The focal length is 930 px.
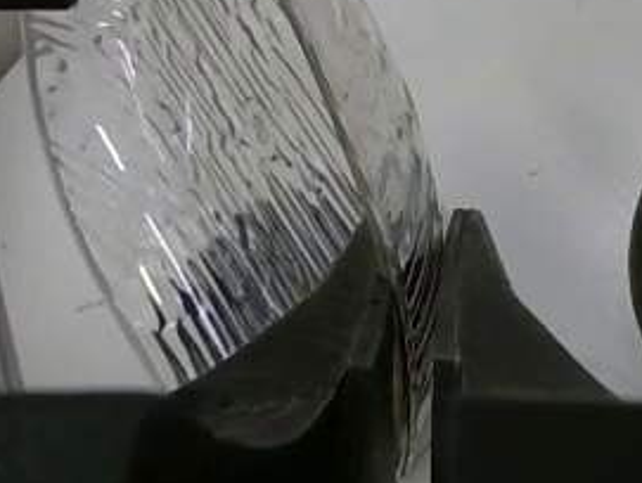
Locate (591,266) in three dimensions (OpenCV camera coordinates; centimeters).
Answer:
(10.6, 1.0, 36.0)

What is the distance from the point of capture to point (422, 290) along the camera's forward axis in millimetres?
108

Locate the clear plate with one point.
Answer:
[195,93]

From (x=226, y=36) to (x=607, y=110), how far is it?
23.1cm

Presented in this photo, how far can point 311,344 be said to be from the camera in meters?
0.092

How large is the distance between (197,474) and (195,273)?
0.603ft

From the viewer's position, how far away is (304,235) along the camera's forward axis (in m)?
0.194

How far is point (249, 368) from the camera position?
87 millimetres

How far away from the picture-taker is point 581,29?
1.310 feet

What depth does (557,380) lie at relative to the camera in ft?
0.262

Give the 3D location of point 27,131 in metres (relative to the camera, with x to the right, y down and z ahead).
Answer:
(-0.205, -0.080, 0.689)

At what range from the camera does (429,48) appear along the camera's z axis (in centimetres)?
45.7

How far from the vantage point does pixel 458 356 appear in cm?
8.7

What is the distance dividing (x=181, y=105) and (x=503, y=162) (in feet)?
0.732
